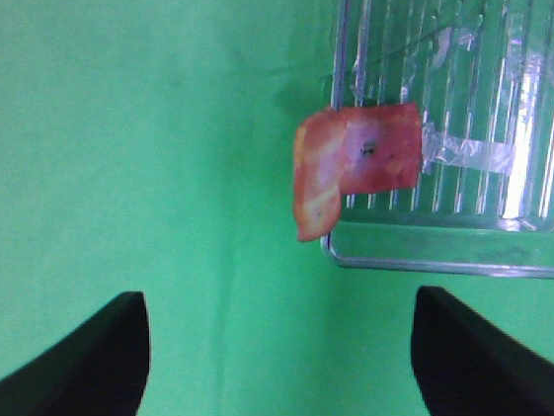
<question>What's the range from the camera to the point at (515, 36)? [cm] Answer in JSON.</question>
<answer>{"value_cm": 23.4}</answer>
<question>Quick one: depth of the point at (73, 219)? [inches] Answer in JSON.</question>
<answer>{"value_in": 10.0}</answer>
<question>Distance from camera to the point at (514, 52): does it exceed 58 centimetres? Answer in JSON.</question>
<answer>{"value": false}</answer>
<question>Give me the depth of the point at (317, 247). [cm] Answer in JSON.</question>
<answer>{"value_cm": 25.8}</answer>
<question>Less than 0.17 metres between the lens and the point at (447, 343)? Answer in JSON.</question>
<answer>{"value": true}</answer>
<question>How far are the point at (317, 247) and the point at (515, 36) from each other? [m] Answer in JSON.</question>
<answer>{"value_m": 0.142}</answer>
